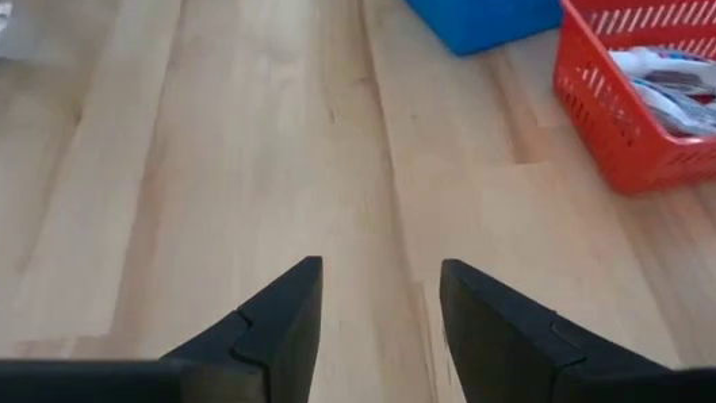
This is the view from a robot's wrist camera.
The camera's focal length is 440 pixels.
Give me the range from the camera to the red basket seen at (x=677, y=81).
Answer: 24.7cm
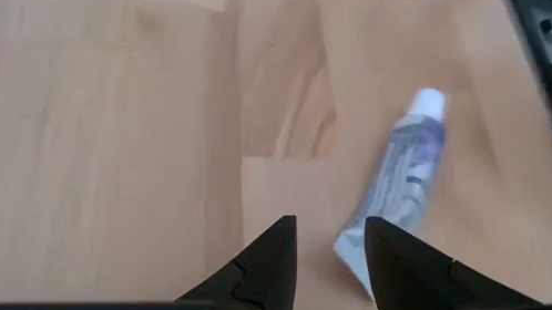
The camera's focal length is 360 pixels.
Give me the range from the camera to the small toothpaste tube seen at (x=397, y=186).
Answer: 14.3cm
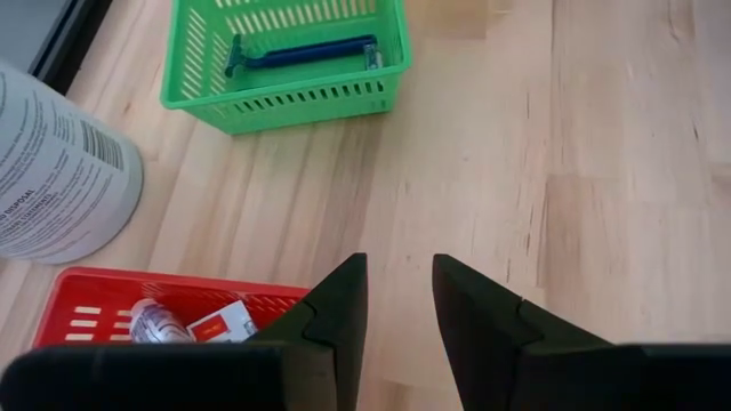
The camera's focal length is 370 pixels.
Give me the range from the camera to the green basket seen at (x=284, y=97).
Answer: 22.3cm
